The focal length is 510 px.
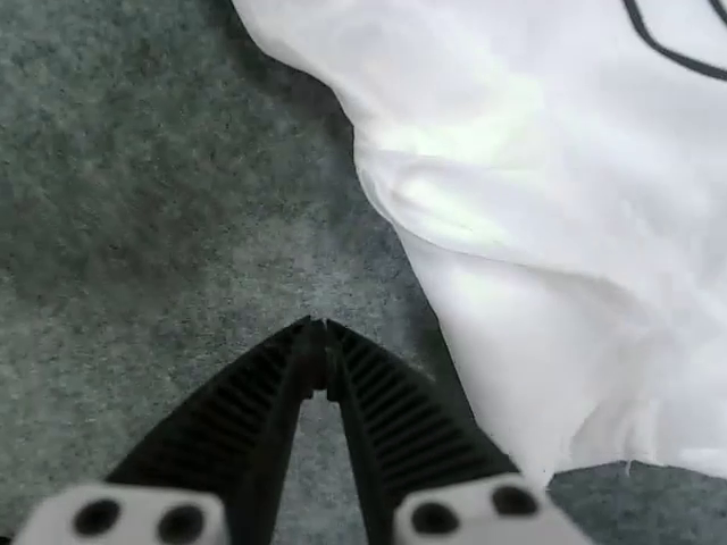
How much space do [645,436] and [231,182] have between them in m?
0.180

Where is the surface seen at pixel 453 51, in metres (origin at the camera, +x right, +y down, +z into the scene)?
(0.027, -0.062, 0.149)

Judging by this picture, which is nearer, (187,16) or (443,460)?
(443,460)

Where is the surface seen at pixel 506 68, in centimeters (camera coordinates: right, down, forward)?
(4.3, -5.8, 15.1)

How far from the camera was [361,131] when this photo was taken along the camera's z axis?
0.155 meters

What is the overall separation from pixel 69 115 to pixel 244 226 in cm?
6.2

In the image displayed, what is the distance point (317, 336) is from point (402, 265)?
0.193 feet

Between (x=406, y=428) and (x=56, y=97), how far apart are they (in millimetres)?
144

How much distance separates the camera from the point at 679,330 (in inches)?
7.19

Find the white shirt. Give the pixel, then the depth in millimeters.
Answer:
[545,170], 162 millimeters

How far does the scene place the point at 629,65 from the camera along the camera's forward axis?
0.493 feet

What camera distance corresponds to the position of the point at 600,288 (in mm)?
174

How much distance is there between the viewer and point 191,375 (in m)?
0.201

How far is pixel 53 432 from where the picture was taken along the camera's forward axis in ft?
0.699

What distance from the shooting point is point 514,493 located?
0.079 meters

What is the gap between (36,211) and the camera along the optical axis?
173mm

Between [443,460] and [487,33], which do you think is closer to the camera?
[443,460]

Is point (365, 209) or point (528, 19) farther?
point (365, 209)
